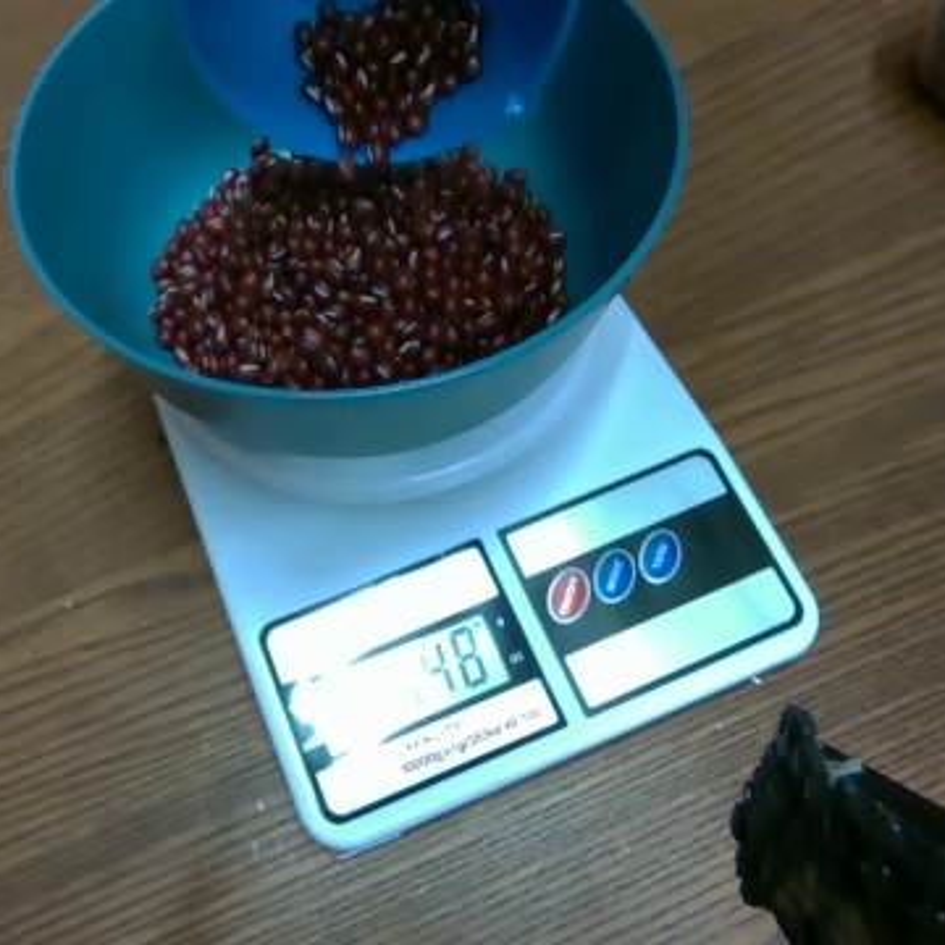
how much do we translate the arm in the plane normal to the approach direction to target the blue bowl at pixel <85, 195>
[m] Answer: left by 0.077 and up by 0.037
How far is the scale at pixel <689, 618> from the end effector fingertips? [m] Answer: 0.164
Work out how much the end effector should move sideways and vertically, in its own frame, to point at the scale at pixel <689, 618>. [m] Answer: right by 0.090 and down by 0.065
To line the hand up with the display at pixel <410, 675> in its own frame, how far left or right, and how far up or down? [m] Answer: right by 0.014 and down by 0.077
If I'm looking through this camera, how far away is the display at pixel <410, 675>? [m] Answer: 0.230
